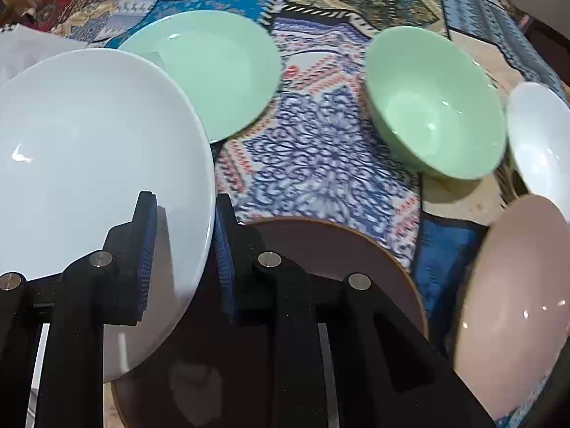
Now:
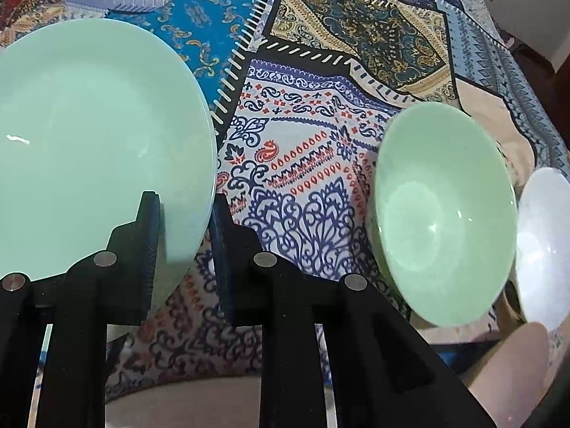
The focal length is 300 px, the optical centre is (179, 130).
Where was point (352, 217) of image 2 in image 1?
[359, 112]
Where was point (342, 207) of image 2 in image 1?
[349, 105]
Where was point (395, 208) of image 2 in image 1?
[394, 109]
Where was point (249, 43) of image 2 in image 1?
[273, 7]
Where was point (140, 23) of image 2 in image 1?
[189, 0]
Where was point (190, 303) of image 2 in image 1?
[242, 172]
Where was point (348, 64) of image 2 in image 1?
[349, 16]
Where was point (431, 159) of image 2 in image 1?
[419, 73]
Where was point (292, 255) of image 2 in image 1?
[315, 133]
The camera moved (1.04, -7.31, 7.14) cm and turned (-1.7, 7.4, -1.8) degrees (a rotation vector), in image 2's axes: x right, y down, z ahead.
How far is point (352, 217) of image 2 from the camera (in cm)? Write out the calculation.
Match in image 1: (359, 112)
Lens distortion: too large to triangulate
Estimated depth ≈ 16.3 cm
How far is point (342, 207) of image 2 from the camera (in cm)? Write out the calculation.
Match in image 1: (349, 105)
Lens distortion: too large to triangulate
Estimated depth ≈ 16.5 cm
